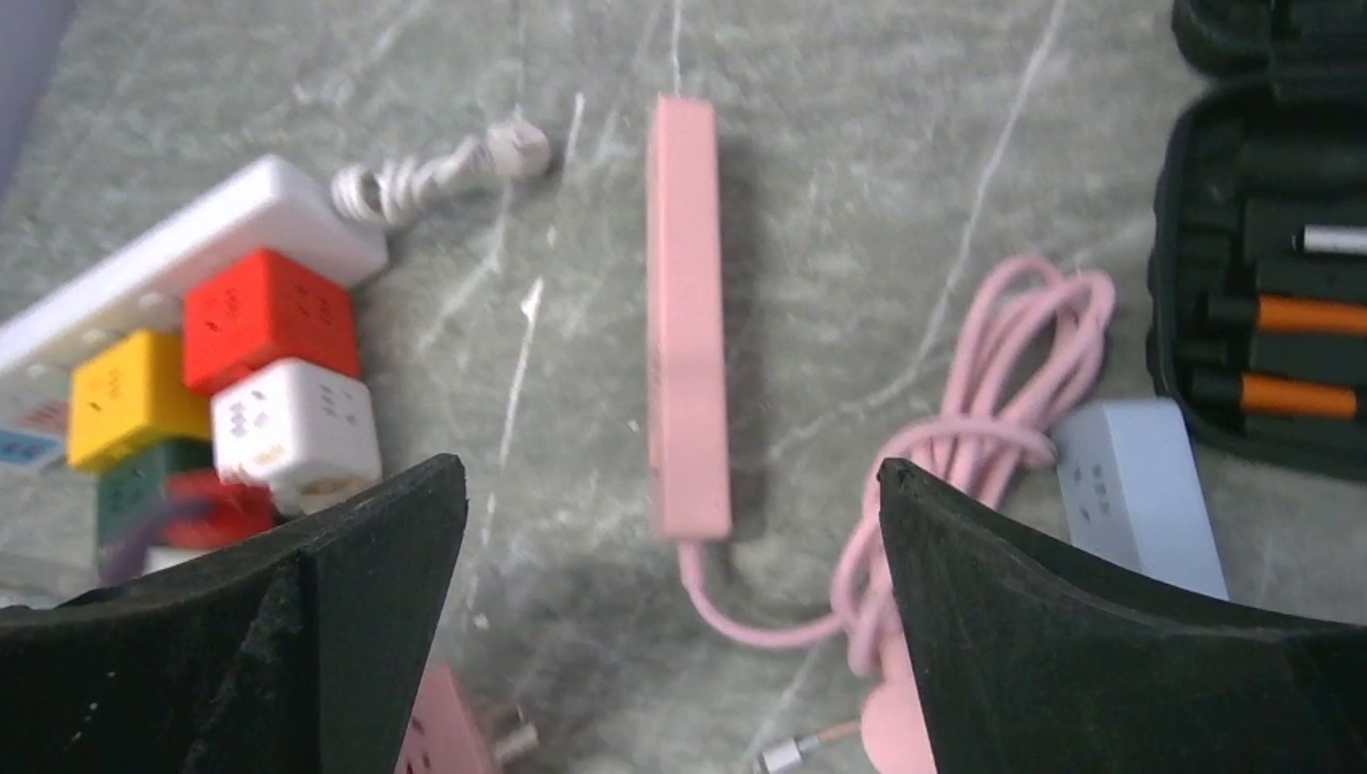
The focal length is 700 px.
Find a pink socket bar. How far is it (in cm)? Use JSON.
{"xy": [690, 471], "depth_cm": 27.8}
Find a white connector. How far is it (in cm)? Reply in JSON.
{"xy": [297, 444], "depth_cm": 32.6}
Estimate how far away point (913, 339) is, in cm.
30.7
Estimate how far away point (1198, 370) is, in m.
0.248
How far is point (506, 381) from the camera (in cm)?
36.7
